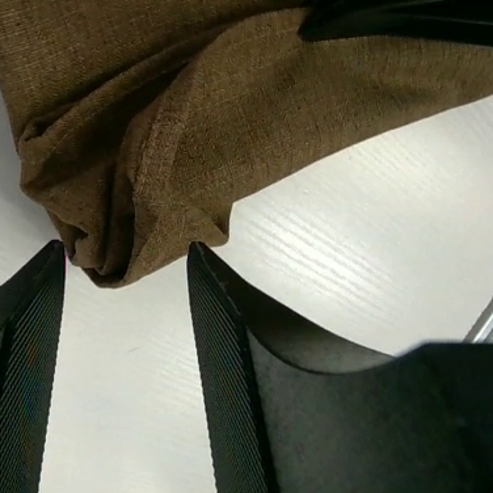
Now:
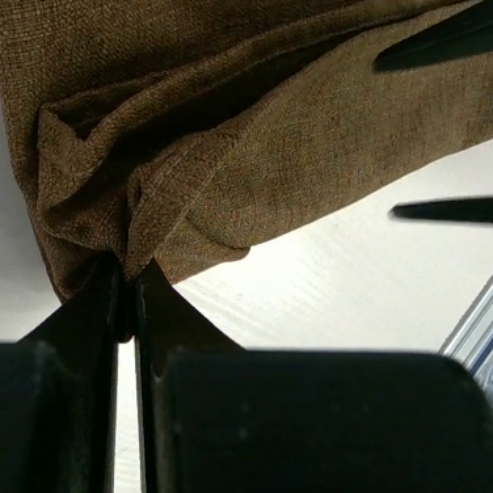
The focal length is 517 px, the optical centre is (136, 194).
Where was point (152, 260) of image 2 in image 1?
on the gripper
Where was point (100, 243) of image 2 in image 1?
moved
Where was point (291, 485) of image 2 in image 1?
on the gripper
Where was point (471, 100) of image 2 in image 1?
hidden
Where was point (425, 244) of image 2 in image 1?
[443, 177]
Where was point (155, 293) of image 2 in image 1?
on the gripper
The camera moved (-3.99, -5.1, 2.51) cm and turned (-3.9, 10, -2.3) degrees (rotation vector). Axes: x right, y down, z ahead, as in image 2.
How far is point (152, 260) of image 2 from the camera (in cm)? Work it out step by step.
Match in image 1: it moves with the camera, so can't triangulate
Depth ≈ 12.8 cm
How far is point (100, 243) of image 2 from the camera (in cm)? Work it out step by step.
Match in image 1: it moved, so can't triangulate
Depth ≈ 12.8 cm
